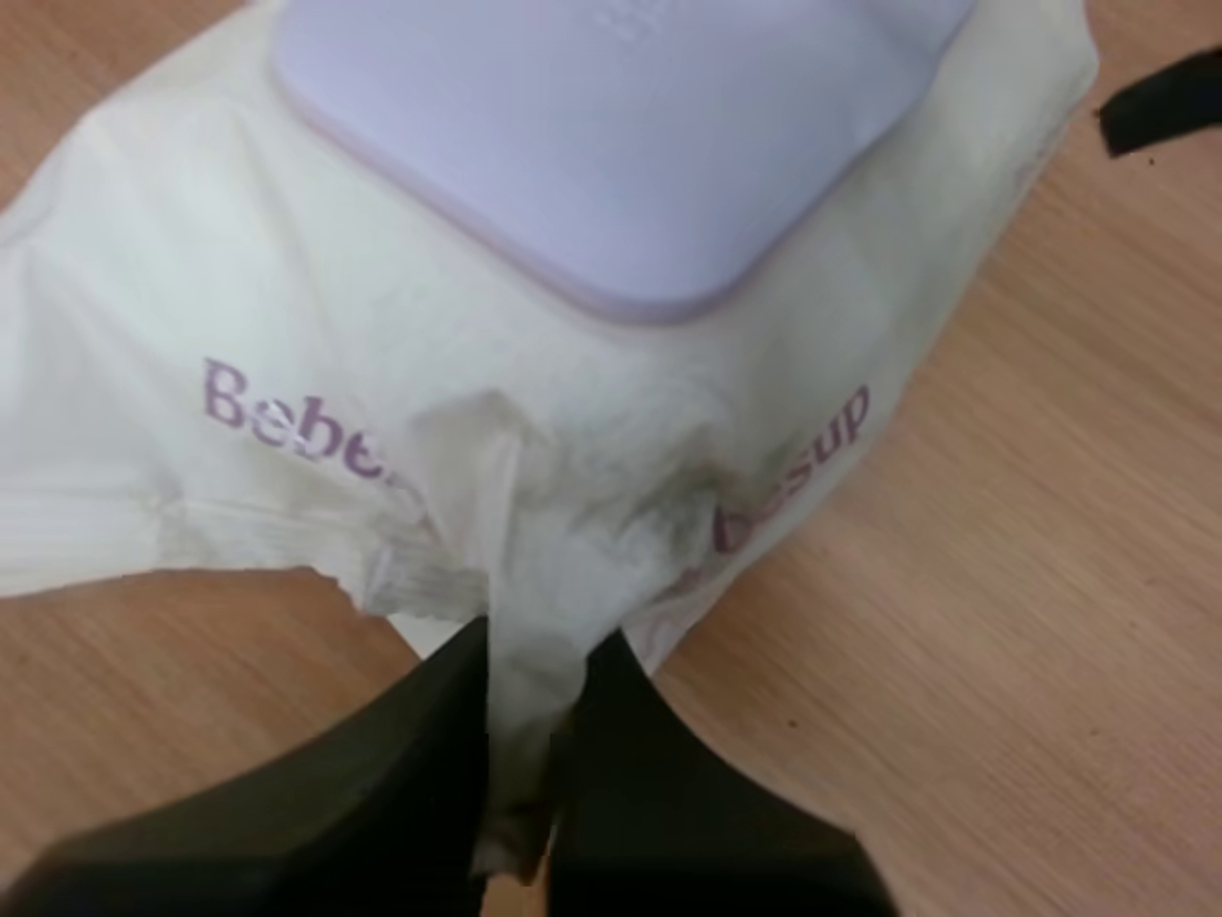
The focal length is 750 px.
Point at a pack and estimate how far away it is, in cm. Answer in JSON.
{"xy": [289, 325], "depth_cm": 9.5}
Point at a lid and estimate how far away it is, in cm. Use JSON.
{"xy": [611, 134], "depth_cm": 8.9}
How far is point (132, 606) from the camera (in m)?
0.13
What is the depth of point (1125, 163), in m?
0.23
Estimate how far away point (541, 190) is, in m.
0.09
